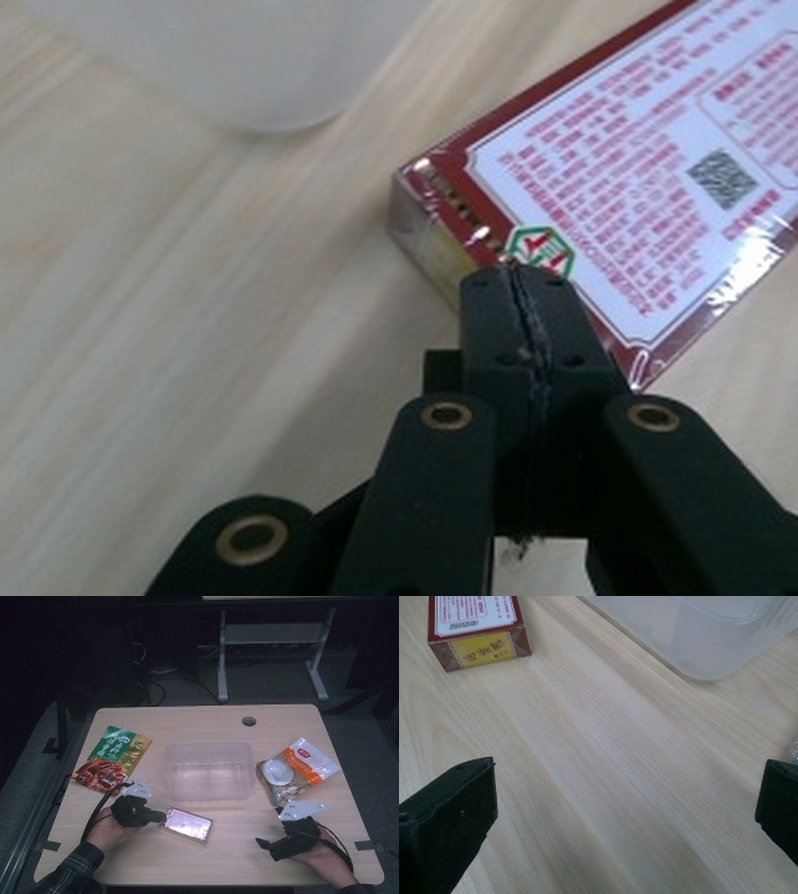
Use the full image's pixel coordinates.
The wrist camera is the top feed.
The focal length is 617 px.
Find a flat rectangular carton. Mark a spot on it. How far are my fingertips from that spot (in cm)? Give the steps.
Where the fingertips would meet: pixel (512, 313), depth ≈ 11.2 cm
Flat rectangular carton: pixel (666, 180), depth ≈ 12.2 cm
Forward = object depth − fingertip depth = 12.2 − 11.2 = 1.0 cm
Right of the fingertips ≈ 3.1 cm
Down from the fingertips ≈ -2.6 cm
Distance = √(forward² + right² + down²) = √(1.0² + 3.1² + (-2.6)²) = 4.2 cm
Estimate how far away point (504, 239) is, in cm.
10.0
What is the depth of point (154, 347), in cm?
11.8
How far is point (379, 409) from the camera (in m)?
0.120
